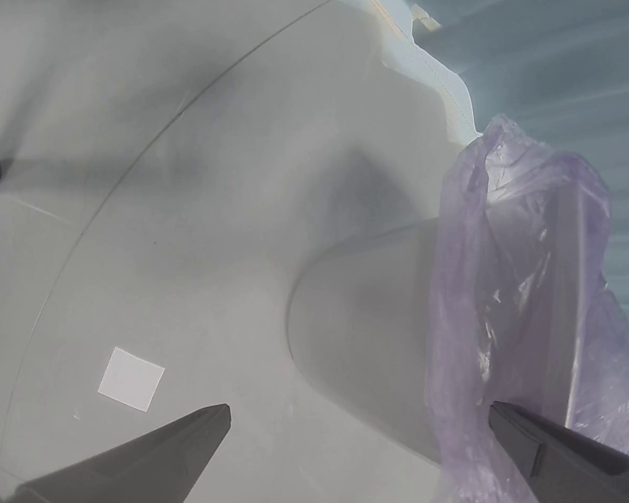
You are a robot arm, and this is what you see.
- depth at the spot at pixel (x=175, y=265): 9 inches
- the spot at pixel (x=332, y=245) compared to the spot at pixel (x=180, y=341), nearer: The spot at pixel (x=180, y=341)
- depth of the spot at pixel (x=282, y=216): 11 inches
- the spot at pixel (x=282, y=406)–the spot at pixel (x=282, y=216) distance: 8 inches
